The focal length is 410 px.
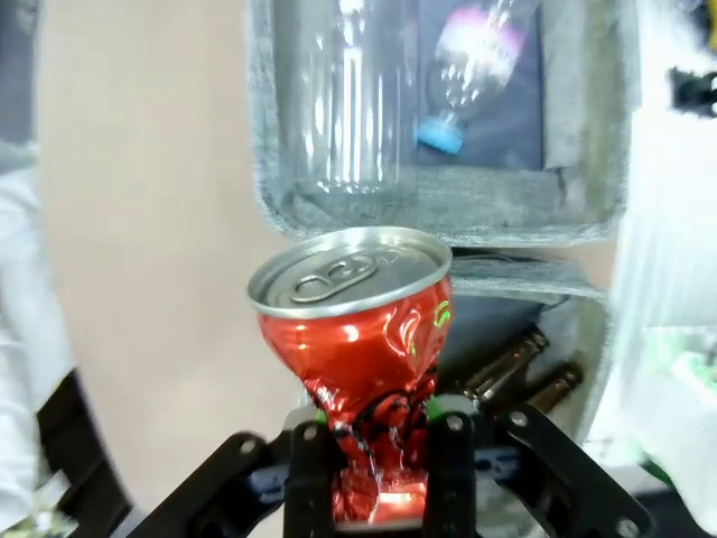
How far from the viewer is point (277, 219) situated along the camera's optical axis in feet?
0.807

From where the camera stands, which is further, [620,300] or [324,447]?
[620,300]

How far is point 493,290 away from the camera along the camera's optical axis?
0.832 feet

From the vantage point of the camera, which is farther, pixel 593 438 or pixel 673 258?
pixel 593 438

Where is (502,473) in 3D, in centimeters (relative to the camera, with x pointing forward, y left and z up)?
(10.1, -4.1, -5.6)

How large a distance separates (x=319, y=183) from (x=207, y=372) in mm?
253

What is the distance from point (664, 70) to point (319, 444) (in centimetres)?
55.3

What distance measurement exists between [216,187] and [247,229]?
4.6cm

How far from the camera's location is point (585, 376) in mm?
295

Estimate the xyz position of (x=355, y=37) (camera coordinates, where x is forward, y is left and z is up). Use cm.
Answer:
(27.6, 0.2, 18.2)

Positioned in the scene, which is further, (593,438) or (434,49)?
(593,438)

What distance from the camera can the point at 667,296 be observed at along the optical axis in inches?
17.31

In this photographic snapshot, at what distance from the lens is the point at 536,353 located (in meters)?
0.308

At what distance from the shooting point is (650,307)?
45.0 cm

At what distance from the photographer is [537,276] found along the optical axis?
25.5 cm

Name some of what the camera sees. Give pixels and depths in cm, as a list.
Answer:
- can [353,337]: 9.4 cm

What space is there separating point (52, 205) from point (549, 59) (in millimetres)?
511

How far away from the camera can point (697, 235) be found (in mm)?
408
